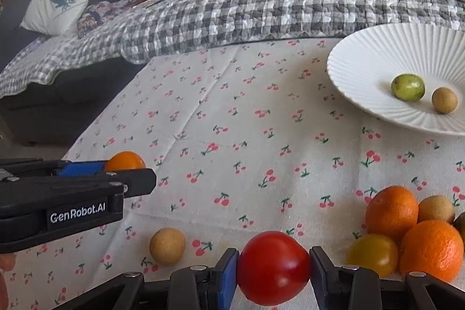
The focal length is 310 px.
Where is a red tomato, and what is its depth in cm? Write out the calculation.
Pixel: (274, 267)
Endpoints: (245, 296), (298, 243)
Size in the image = sqrt((298 - 245)^2 + (296 - 243)^2) = 75 px
Real size ≈ 3.2 cm
Distance from the camera = focal length * real size / size in the image = 310 * 3.2 / 75 = 13.2 cm
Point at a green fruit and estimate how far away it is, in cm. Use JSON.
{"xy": [407, 87], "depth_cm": 25.7}
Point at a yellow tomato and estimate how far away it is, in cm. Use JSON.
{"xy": [373, 254], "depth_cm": 16.8}
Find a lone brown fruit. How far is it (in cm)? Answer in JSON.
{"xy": [168, 245], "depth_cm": 20.7}
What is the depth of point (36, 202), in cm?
9.1
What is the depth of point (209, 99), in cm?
35.6
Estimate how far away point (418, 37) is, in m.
0.306
